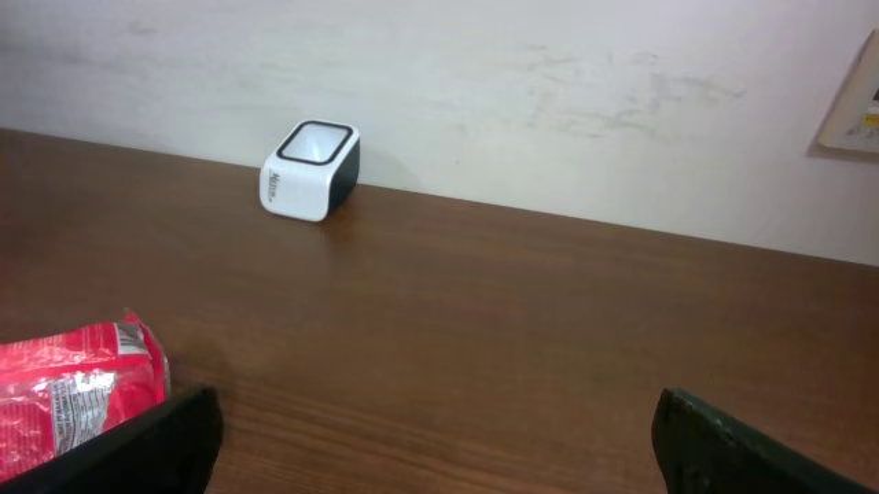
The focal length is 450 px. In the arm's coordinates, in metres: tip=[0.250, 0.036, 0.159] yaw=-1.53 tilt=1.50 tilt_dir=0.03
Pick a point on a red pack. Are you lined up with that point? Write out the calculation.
Red pack: pixel (84, 376)
Going straight down, the gripper lands: below the picture
Offset right in the picture ≈ -0.188 m
Offset up in the picture ≈ 0.115 m
Picture right, in the arm's axes = (cos(yaw), sin(yaw)) = (cos(-1.53), sin(-1.53)) = (0.041, -0.999)
Picture up, in the arm's axes = (-sin(yaw), cos(yaw)) = (0.999, 0.041)
Move = offset right × picture right + offset up × picture up = -0.188 × (0.041, -0.999) + 0.115 × (0.999, 0.041) = (0.107, 0.193) m
Target = tip + move = (0.250, 0.036) + (0.107, 0.193) = (0.357, 0.229) m
Distance to move = √(0.107² + 0.193²) = 0.221 m
Lined up (within 0.02 m)? 0.221 ≥ 0.02, so no
